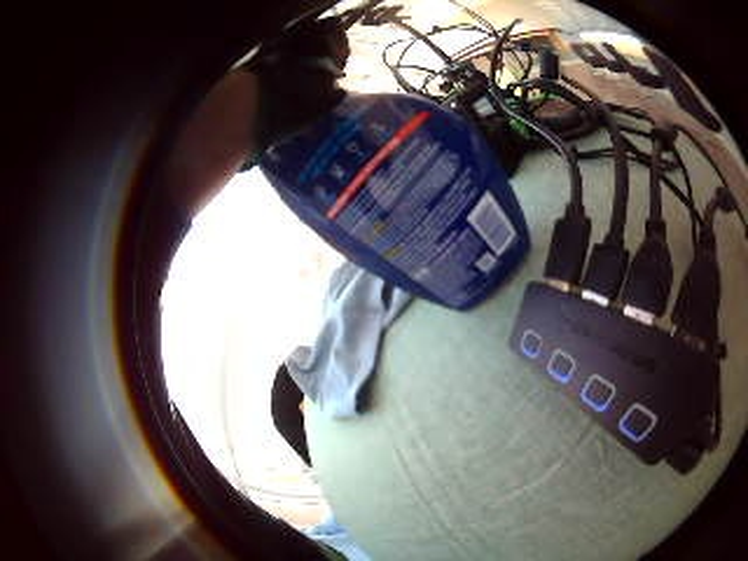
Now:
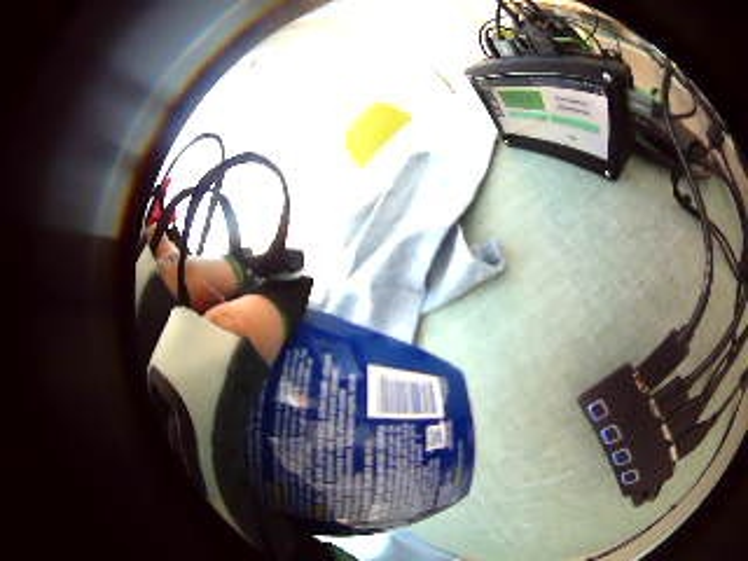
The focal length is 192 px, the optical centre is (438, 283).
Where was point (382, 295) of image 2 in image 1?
[353, 316]
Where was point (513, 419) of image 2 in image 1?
[462, 403]
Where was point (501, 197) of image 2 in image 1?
hidden
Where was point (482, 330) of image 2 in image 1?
[426, 325]
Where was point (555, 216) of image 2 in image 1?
hidden
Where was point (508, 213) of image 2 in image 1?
hidden
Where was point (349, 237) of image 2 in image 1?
[333, 283]
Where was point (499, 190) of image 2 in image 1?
hidden
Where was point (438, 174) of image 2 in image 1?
hidden
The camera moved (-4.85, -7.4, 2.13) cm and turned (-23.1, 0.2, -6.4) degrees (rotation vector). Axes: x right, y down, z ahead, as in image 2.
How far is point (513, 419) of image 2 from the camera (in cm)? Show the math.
Same point in image 1: (462, 403)
Lens distortion: too large to triangulate
Estimated depth ~ 11.7 cm
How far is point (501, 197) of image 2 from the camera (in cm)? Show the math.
Same point in image 1: hidden, so can't triangulate
Estimated depth ~ 16.7 cm
